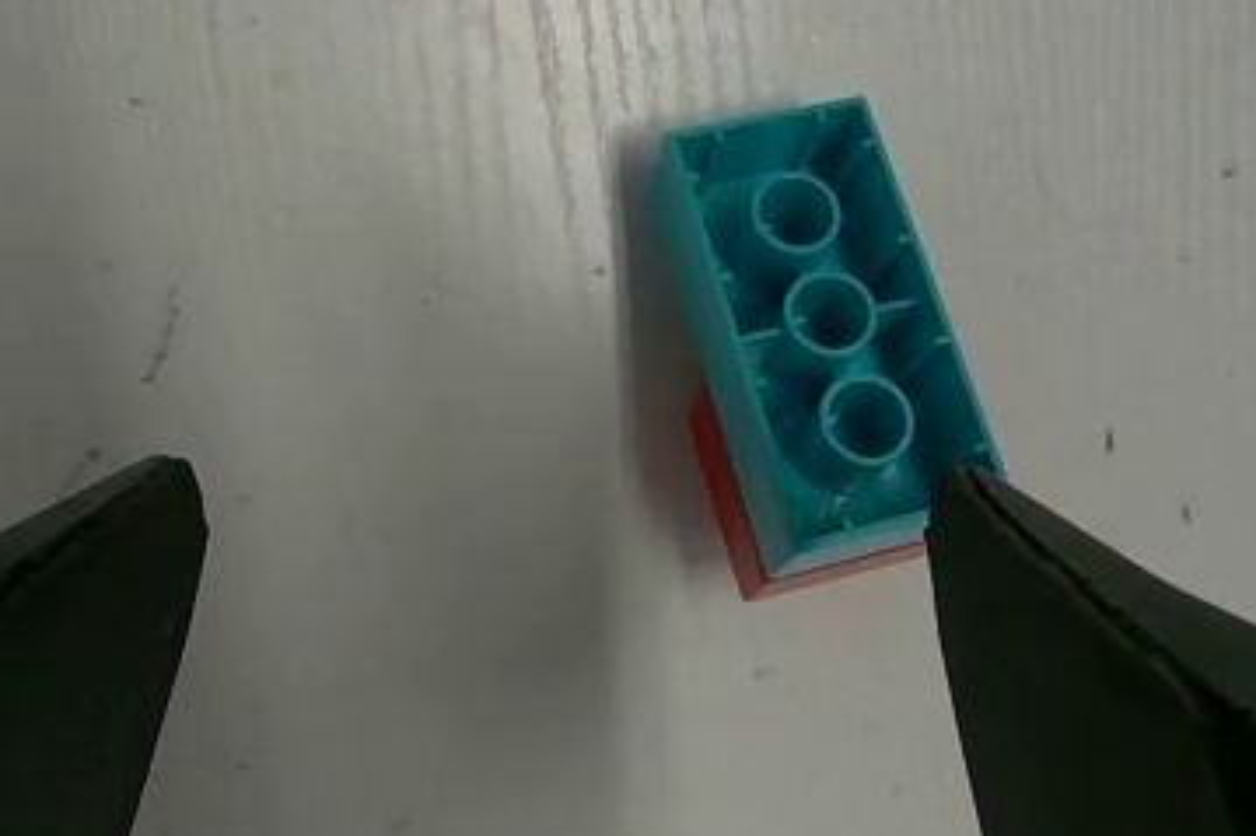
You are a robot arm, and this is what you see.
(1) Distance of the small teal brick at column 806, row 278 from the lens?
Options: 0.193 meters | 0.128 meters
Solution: 0.193 meters
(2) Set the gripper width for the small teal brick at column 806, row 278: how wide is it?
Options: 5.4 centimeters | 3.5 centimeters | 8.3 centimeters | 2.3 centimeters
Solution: 3.5 centimeters
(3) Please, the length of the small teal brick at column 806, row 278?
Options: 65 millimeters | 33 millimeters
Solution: 65 millimeters
